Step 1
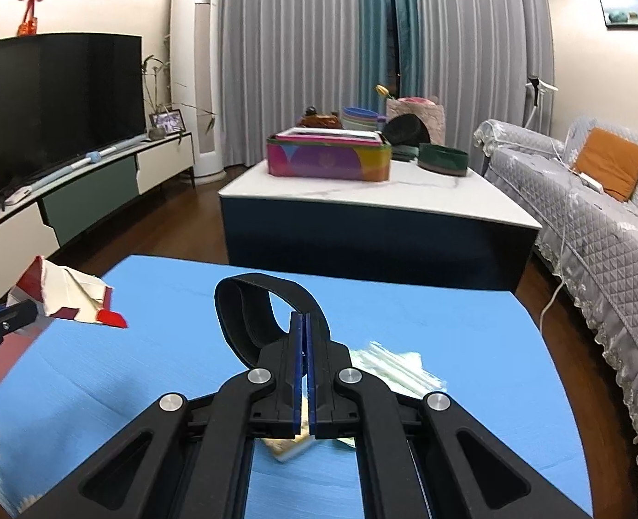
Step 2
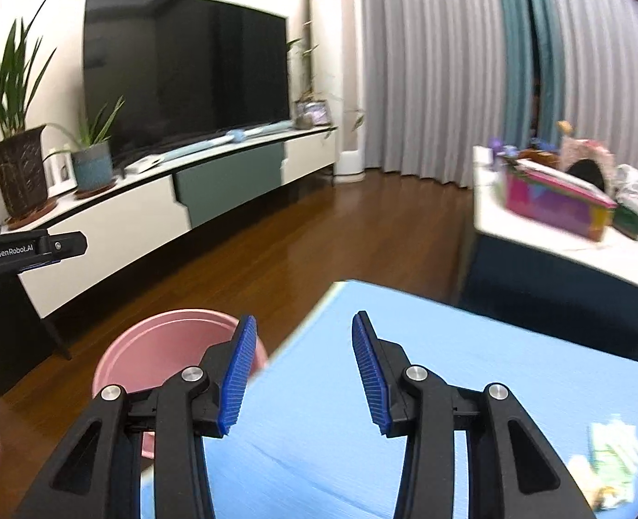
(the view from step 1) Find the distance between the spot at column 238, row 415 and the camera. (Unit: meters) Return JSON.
{"result_m": 0.061}
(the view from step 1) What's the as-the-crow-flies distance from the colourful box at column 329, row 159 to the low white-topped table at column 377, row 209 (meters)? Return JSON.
{"result_m": 0.154}
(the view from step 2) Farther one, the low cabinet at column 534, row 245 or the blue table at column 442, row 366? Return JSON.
{"result": "low cabinet"}
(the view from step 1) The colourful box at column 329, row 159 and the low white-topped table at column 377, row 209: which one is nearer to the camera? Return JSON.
{"result": "low white-topped table"}
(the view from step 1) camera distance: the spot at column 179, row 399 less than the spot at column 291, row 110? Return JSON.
{"result": true}
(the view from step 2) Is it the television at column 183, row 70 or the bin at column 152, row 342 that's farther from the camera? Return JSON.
{"result": "television"}
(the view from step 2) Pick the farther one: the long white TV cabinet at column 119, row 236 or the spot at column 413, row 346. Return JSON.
{"result": "long white TV cabinet at column 119, row 236"}
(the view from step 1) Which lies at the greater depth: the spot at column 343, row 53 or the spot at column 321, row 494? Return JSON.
{"result": "spot at column 343, row 53"}
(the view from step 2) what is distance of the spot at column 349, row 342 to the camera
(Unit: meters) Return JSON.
{"result_m": 0.317}
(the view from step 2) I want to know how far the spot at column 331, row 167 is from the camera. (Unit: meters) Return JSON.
{"result_m": 1.806}
